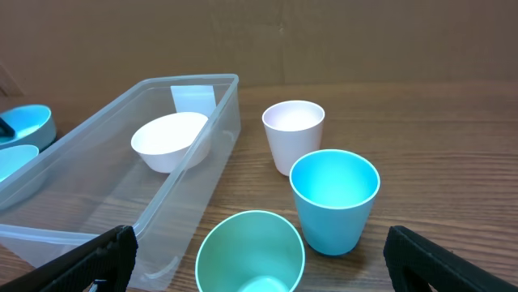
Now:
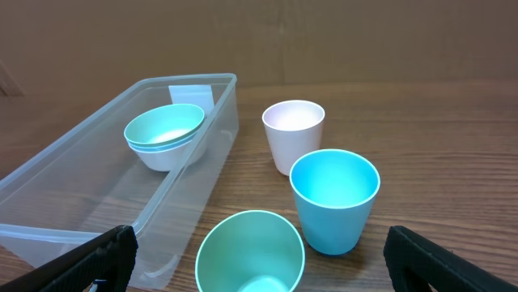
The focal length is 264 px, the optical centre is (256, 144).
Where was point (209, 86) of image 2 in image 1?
[211, 86]
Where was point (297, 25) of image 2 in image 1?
[297, 25]
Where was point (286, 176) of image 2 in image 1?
[286, 176]
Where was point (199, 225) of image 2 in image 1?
[200, 225]
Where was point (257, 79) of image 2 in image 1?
[258, 79]
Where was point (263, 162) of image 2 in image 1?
[263, 162]
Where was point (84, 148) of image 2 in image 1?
[85, 149]
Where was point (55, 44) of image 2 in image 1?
[56, 44]
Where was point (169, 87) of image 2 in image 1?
[171, 87]
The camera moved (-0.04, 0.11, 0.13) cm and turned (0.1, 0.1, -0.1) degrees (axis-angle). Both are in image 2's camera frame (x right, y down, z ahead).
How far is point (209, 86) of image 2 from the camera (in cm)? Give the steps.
In image 1: (211, 86)
Lens distortion: small
Without the rotation = (211, 86) rotated by (-0.1, -0.1, 0.1) degrees = (211, 86)
Disparity in x = 211 - 209 = 2 px, too small to triangulate
Depth by eye ≈ 44.5 cm
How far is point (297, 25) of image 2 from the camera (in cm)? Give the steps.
In image 1: (297, 25)
Lens distortion: small
Without the rotation = (297, 25) rotated by (-0.1, -0.1, 0.1) degrees = (297, 26)
Disparity in y = 26 - 25 = 1 px, too small to triangulate
Depth by eye ≈ 54.0 cm
